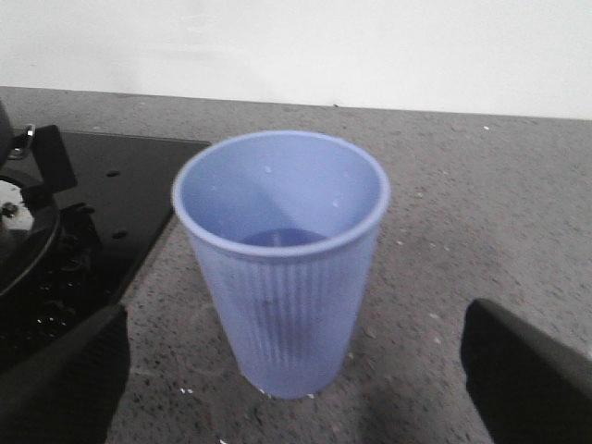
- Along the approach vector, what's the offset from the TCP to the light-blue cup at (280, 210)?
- ~0.115 m
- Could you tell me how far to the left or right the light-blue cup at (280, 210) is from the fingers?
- Left 0.009 m
